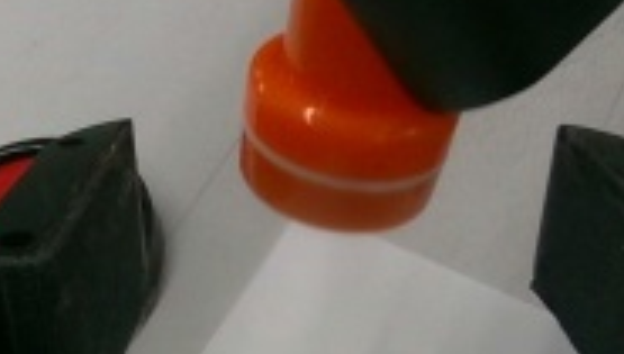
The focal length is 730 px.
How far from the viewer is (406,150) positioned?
0.311 feet

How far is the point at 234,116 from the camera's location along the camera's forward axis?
221 millimetres

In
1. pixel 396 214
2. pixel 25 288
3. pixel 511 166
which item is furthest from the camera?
pixel 511 166

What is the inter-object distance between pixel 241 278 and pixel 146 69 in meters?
0.085

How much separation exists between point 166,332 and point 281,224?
42mm

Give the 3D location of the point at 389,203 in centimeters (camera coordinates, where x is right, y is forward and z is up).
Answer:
(1.1, 10.1, -0.4)

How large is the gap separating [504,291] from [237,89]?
10.1 centimetres

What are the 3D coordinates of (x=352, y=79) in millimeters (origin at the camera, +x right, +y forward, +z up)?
(5, 91, 12)

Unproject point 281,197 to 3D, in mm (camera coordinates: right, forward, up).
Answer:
(-4, 102, -3)

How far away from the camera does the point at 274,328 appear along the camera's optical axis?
0.586ft

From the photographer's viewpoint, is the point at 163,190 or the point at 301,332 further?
the point at 163,190

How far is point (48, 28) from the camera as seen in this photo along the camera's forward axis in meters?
0.254

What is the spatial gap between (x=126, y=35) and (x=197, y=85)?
0.120ft

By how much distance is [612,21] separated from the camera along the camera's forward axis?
0.230 m

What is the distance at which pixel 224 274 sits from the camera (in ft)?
0.621

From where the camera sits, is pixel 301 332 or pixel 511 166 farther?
pixel 511 166

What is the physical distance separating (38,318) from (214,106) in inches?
6.02

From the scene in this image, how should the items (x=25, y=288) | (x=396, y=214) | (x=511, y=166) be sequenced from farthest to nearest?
(x=511, y=166), (x=396, y=214), (x=25, y=288)

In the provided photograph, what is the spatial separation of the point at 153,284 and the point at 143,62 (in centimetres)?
8.3

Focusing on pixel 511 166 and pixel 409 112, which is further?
pixel 511 166

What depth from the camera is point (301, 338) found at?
0.578 feet

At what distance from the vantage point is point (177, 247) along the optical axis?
0.641 ft

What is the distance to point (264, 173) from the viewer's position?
0.335 ft
